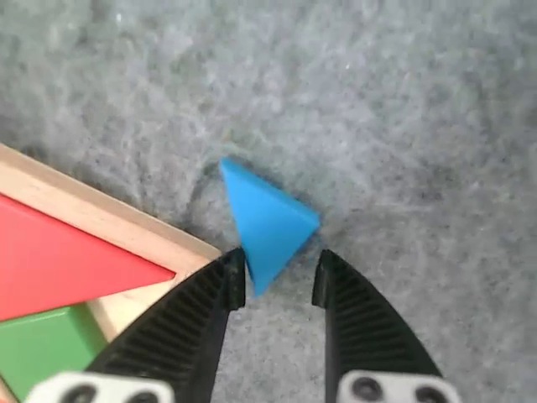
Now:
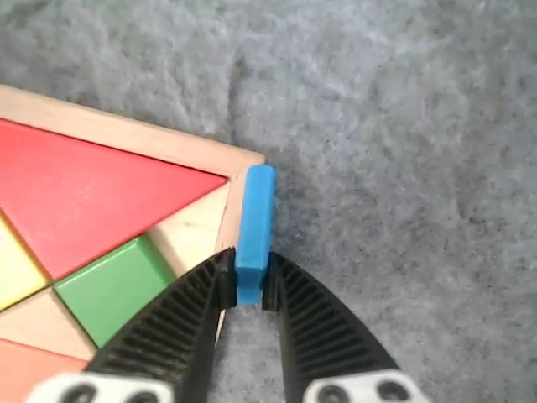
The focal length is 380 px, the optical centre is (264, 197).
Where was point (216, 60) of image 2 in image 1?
[187, 156]
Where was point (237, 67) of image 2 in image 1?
[206, 172]
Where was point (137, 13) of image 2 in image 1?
[108, 83]
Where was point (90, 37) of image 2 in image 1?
[47, 92]
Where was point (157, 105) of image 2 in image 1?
[110, 182]
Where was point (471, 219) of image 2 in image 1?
hidden
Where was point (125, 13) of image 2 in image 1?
[94, 80]
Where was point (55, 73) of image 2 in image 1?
[0, 118]
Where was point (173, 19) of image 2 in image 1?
[148, 102]
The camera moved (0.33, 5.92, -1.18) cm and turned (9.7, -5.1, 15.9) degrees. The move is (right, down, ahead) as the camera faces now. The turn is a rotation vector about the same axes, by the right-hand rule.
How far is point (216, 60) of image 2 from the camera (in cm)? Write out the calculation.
In image 1: (187, 156)
Lens distortion: small
With the camera's turn undone = (187, 156) rotated by (-9.7, 5.1, -15.9) degrees = (222, 238)
Shift in y = 238 - 60 = 178 px
Pixels from centre = 238 - 197 = 41 px
Depth = (focal length × move down - pixels from centre × move ahead) / shift = (380 × 5.92 - 41 × (-1.18)) / 178 = (2249.6 - (-48.38)) / 178 = 2297.98 / 178 = 12.9 cm
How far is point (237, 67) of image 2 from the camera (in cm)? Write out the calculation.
In image 1: (206, 172)
Lens distortion: small
With the camera's turn undone = (206, 172) rotated by (-9.7, 5.1, -15.9) degrees = (244, 248)
Shift in y = 248 - 67 = 181 px
Pixels from centre = 248 - 197 = 51 px
Depth = (focal length × move down - pixels from centre × move ahead) / shift = (380 × 5.92 - 51 × (-1.18)) / 181 = (2249.6 - (-60.18)) / 181 = 2309.78 / 181 = 12.8 cm
